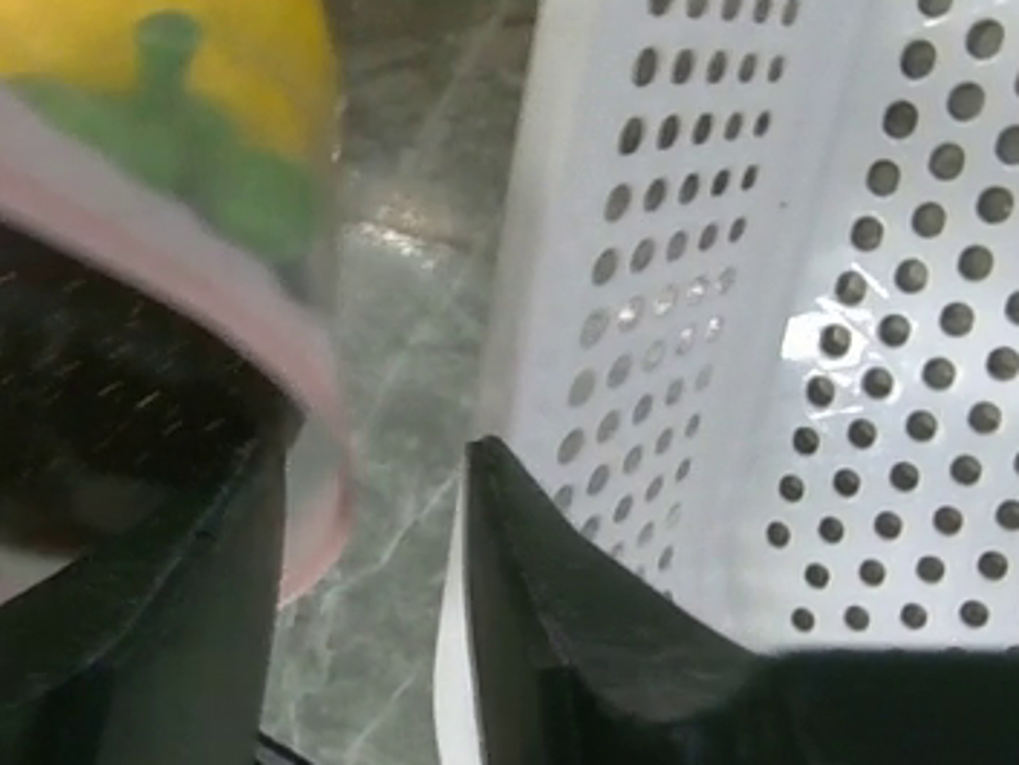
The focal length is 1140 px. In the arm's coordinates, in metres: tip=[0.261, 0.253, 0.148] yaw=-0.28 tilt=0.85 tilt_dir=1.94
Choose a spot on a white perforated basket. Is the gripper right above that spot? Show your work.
White perforated basket: at (902, 324)
Where the gripper would land: (591, 356)
Gap right in the image ≈ 0.037 m
Gap up in the image ≈ -0.003 m
Image right, in the arm's axes = (cos(yaw), sin(yaw)) = (cos(-0.28), sin(-0.28)) = (0.961, -0.276)
Image up, in the arm's axes = (-sin(yaw), cos(yaw)) = (0.276, 0.961)
Move = gap right × image right + gap up × image up = 0.037 × (0.961, -0.276) + (-0.003) × (0.276, 0.961) = (0.035, -0.013) m
Target = tip + move = (0.261, 0.253) + (0.035, -0.013) = (0.296, 0.240) m
Distance to move = √(0.035² + (-0.013)²) = 0.037 m
Lined up (within 0.02 m)? 0.037 ≥ 0.02, so no
